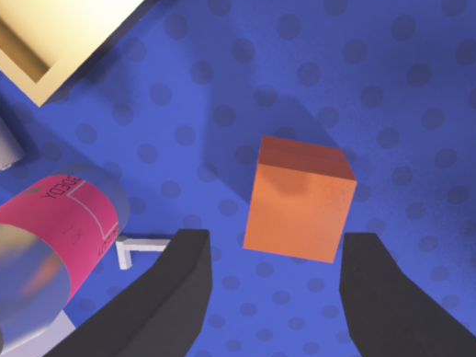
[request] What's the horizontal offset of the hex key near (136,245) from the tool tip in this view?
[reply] It comes to 7.1cm left.
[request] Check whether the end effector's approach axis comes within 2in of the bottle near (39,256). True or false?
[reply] False
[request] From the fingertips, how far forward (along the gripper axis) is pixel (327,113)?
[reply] 6.6cm.
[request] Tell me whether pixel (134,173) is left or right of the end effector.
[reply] For pixel (134,173), it's left.
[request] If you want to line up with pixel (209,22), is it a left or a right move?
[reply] The answer is left.
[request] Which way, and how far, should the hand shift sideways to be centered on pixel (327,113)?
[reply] Should be 2.2cm right.
